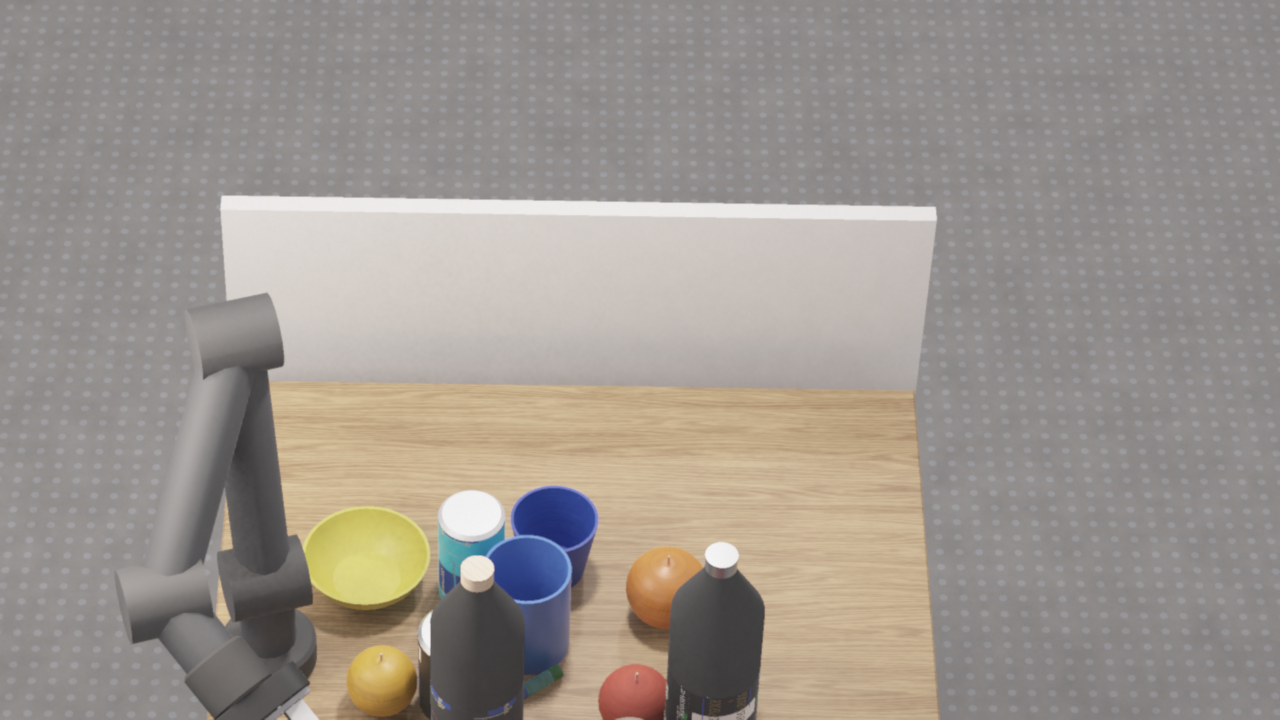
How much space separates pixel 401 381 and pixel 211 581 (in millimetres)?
992

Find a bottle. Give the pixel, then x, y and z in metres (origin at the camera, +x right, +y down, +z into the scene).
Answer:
(477, 649), at (-0.149, 0.265, 3.543)

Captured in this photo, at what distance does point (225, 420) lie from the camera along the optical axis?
3573mm

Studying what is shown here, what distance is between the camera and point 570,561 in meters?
3.861

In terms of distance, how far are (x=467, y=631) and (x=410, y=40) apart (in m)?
2.397

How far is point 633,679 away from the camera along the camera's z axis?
374.7 centimetres

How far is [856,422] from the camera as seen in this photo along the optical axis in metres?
4.076

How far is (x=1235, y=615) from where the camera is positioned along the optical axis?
5100 mm

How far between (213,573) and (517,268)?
1188 mm

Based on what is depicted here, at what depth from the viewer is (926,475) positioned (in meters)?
5.251

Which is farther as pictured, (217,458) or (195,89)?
(195,89)

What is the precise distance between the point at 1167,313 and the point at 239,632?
80.40 inches

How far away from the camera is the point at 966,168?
18.578 feet

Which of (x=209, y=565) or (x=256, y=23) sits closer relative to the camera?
(x=209, y=565)

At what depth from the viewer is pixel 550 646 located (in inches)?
150.08

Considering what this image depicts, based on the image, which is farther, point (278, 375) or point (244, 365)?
point (278, 375)

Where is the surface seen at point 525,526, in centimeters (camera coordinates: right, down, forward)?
(-11.6, 16.8, 390.8)

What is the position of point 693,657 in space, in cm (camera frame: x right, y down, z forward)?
(5.0, 27.6, 358.8)
